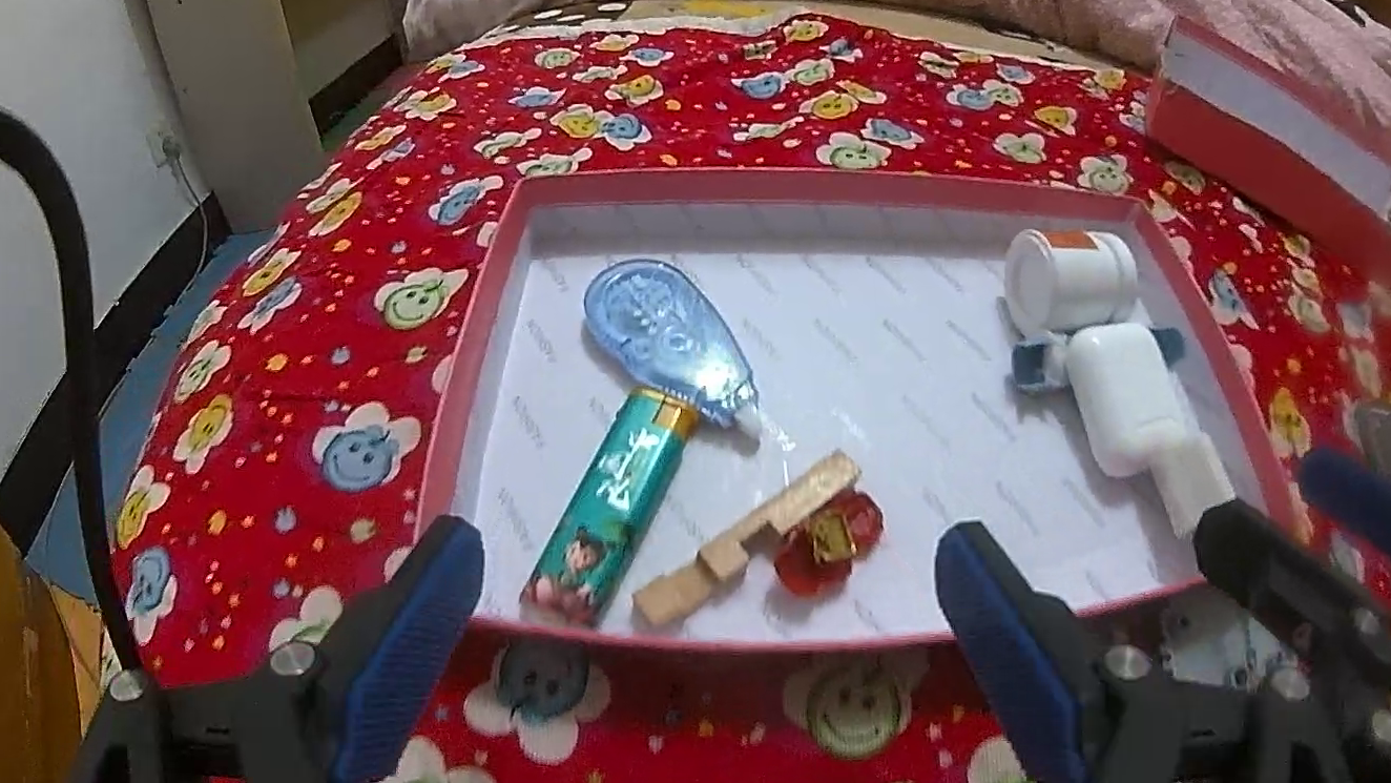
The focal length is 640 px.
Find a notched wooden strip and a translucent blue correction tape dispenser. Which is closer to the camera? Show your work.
Notched wooden strip: pixel (749, 538), depth ≈ 17.8 cm
Translucent blue correction tape dispenser: pixel (665, 344), depth ≈ 21.8 cm
Depths: 17.8 < 21.8
Closer to the camera: notched wooden strip
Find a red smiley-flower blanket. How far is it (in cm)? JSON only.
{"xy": [313, 370], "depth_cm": 22.3}
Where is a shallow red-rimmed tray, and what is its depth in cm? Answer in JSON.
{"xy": [481, 359], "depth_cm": 20.7}
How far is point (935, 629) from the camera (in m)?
0.167
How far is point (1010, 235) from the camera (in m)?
0.260
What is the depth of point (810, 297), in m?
0.247
